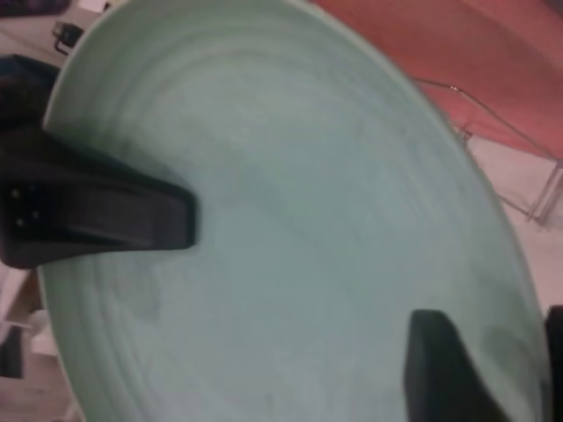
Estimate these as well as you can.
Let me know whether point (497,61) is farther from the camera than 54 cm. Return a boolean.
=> False
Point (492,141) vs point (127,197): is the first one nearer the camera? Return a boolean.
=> False
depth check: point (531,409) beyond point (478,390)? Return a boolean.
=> True
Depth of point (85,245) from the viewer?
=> 20.4 cm.
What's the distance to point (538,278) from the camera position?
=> 31.6 cm.
